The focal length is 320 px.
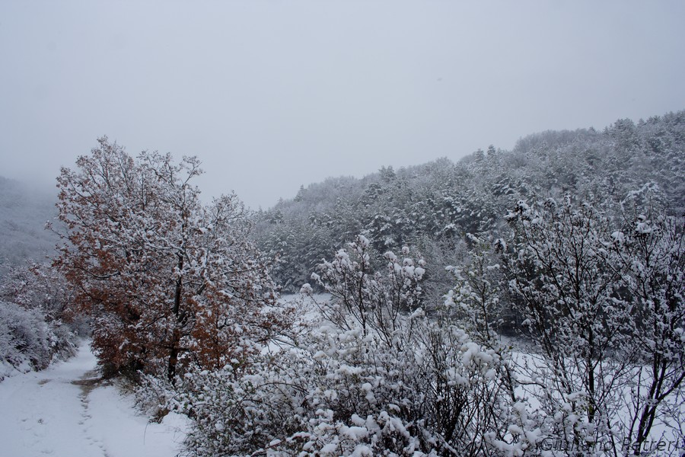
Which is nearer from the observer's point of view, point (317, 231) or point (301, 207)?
point (317, 231)

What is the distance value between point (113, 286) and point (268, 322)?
5244mm

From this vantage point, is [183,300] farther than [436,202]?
No

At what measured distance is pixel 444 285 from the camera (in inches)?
974

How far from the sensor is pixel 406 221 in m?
38.9

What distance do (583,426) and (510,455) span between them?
30.7 inches

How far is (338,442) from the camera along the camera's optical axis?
103 inches

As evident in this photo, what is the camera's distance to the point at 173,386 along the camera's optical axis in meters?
7.65

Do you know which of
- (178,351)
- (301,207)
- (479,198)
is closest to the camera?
(178,351)

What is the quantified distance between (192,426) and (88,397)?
8659mm

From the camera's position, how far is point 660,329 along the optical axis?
404cm

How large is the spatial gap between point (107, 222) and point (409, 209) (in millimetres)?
35736

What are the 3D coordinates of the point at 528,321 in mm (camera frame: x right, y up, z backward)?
(2609, -1307, -4441)

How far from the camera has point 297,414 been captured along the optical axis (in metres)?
3.44

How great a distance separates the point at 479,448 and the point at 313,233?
1650 inches

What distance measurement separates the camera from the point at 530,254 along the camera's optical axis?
4.86 m

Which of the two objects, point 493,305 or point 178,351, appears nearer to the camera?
point 493,305

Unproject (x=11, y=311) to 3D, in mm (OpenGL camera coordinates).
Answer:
(-13147, -3283, -12594)

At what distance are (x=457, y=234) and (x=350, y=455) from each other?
3515 centimetres

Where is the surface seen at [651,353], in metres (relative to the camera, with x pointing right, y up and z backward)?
(4.01, -1.63, -4.11)

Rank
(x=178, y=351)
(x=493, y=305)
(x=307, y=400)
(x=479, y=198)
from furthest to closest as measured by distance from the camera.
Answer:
(x=479, y=198), (x=178, y=351), (x=493, y=305), (x=307, y=400)

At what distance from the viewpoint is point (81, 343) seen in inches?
1061

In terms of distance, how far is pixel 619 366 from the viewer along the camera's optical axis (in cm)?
433
